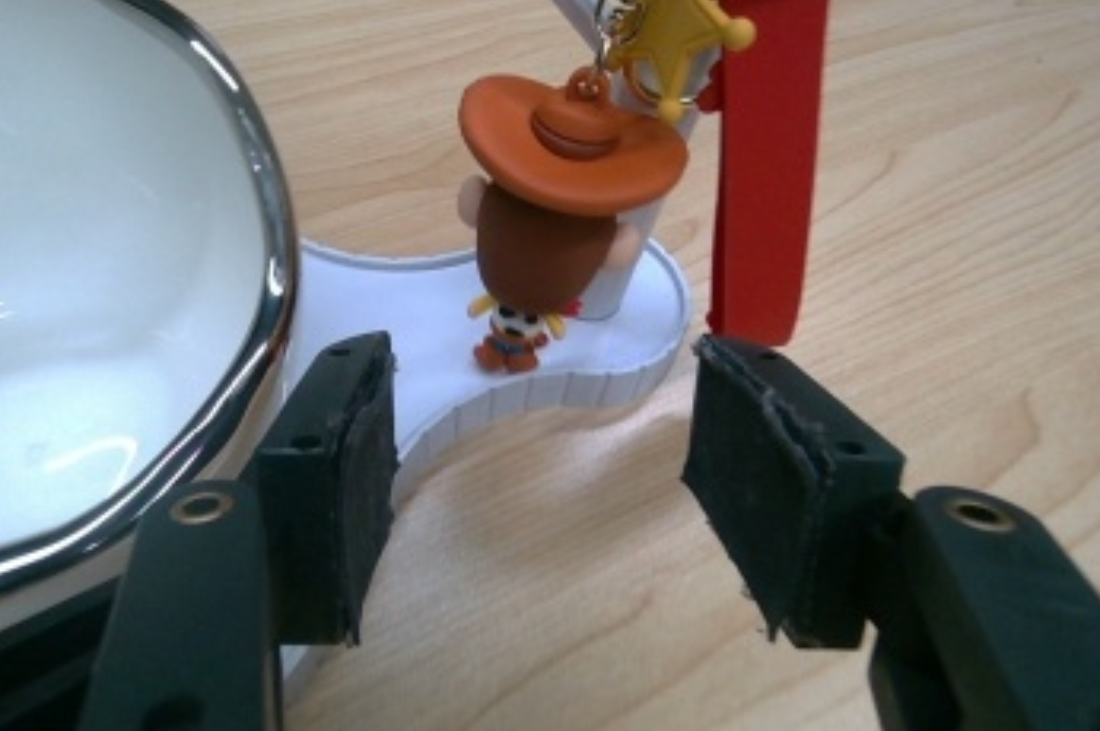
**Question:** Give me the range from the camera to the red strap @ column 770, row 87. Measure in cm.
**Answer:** Approximately 11 centimetres.

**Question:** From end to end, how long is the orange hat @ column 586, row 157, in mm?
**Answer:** Best guess, 39 millimetres.

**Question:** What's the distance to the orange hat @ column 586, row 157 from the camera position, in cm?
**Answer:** It's about 12 centimetres away.

